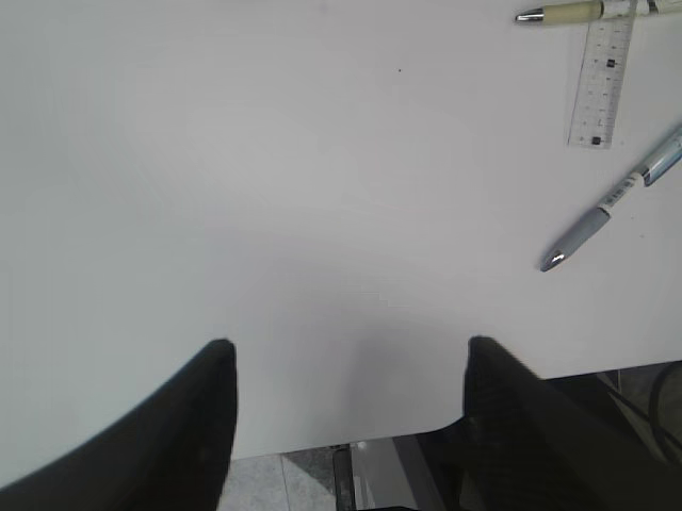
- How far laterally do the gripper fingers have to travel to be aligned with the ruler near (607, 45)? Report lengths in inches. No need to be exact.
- For the ruler near (607, 45): 7 inches right.
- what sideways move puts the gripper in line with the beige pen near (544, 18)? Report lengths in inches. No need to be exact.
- My estimate is 5 inches right.
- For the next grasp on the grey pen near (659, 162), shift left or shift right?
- For the grey pen near (659, 162), it's right.
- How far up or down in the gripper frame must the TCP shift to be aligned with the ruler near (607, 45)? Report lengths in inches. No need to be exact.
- That's 3 inches up, gripper frame.
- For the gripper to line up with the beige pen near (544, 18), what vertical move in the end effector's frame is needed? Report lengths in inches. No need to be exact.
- Offset is 3 inches up.
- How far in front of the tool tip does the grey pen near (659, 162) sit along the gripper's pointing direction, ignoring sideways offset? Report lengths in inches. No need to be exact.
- The grey pen near (659, 162) is 10 inches ahead.
